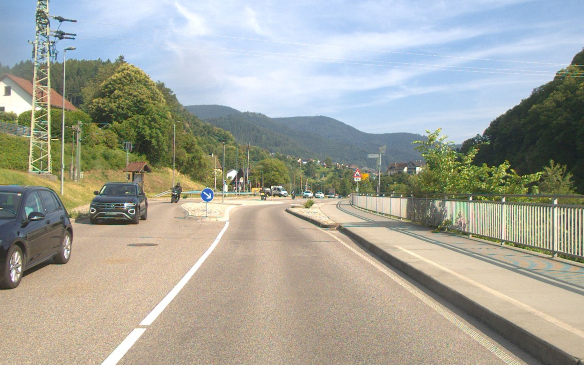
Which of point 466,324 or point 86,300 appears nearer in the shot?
point 466,324

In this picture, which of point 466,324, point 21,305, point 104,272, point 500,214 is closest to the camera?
point 466,324

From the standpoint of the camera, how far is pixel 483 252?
1194 cm

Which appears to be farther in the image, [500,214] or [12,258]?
[500,214]

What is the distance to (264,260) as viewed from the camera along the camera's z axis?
38.8ft

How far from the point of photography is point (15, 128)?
249 ft

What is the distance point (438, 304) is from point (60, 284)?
18.3ft

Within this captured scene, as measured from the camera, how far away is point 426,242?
14368 millimetres

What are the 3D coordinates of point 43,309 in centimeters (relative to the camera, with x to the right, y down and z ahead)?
(-301, 147, 681)

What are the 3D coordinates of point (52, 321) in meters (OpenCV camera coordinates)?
(-2.64, 1.46, 6.18)

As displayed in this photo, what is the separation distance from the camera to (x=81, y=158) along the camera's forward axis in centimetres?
7516

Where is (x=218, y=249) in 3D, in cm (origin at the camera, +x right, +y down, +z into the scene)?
(-179, 157, 1374)

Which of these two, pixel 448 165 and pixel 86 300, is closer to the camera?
pixel 86 300

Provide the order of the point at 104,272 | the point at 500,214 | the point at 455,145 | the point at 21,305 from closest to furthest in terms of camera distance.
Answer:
the point at 21,305, the point at 104,272, the point at 500,214, the point at 455,145

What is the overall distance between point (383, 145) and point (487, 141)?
1248 centimetres

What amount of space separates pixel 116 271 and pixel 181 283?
174cm

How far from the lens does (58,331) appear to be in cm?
580

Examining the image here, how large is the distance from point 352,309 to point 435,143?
13701 mm

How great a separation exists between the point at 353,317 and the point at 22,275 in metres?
5.13

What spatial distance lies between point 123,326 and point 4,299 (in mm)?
2405

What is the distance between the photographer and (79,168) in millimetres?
62149

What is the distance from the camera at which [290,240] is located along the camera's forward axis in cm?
1700

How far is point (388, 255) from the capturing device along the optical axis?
498 inches
